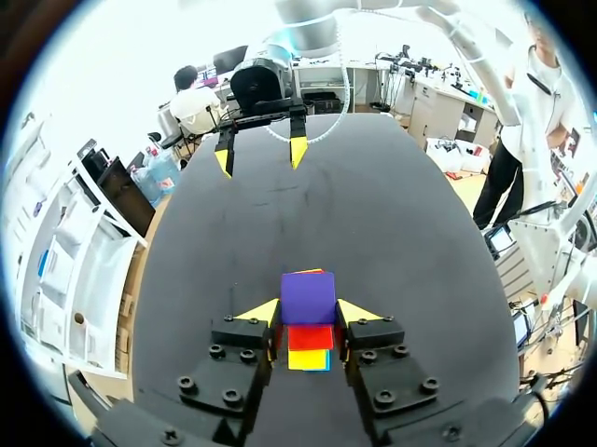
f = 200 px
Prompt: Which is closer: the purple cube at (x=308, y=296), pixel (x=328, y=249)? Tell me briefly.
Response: Closer: the purple cube at (x=308, y=296)

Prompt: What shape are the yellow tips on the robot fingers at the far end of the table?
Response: They are roughly triangular, narrowing to a point.

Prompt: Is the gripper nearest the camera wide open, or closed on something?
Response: Closed on something

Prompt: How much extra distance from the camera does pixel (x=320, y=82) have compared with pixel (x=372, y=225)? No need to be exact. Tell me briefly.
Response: 72 inches, approximately.

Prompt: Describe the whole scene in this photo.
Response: A dark grey table fills the middle of a bright, cluttered workspace, with colourful blocks near the front and a second robot arm reaching over the far end. One person is seated in the background on the left and another stands on the right. White shelves and desks covered in equipment surround the table.

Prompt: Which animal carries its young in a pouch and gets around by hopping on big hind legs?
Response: A kangaroo

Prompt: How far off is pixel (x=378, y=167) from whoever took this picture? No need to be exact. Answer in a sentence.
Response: Its depth is about 16 inches.

